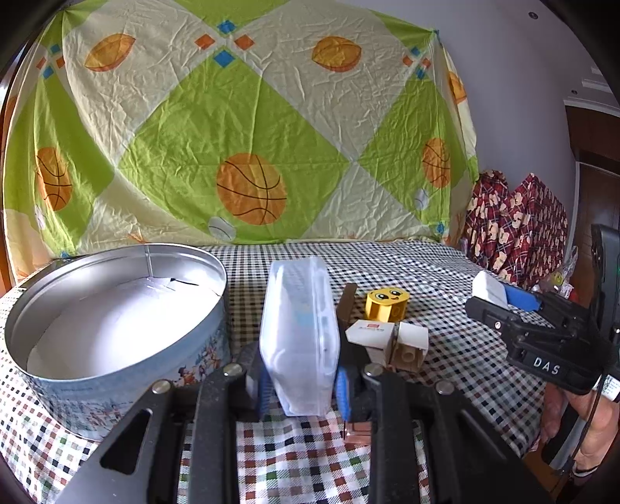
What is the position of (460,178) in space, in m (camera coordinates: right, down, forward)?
(0.566, -0.313, 0.674)

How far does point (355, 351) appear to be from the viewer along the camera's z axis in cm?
9.0

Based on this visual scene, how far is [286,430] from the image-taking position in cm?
13.4

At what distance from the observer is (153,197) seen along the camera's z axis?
16.60 inches

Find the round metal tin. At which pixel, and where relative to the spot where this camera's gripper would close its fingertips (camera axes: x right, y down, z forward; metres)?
[116,321], offset (-0.219, 0.032, 0.078)

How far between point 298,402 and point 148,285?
0.986 feet

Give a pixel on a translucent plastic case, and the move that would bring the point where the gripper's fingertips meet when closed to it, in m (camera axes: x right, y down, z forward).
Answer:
(298,337), offset (-0.001, -0.011, -0.056)

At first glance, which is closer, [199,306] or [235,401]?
[235,401]

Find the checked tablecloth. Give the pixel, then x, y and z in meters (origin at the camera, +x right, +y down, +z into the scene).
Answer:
(474, 368), at (0.182, 0.110, 0.186)

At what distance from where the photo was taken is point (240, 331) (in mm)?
243

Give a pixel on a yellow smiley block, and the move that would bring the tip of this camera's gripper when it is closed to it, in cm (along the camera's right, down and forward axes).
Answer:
[387,304], offset (9.8, 1.0, 12.9)

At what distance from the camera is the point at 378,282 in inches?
15.28

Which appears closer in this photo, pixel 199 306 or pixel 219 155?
pixel 199 306

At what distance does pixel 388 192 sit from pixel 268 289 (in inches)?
22.86

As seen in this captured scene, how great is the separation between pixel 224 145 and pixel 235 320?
0.356 meters

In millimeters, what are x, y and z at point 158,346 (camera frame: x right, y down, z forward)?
(-141, 80, 191)

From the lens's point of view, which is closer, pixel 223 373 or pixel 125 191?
pixel 223 373

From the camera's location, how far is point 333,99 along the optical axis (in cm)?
45.2

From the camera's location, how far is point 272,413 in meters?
0.149

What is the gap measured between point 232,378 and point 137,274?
322 millimetres

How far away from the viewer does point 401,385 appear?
0.068 m
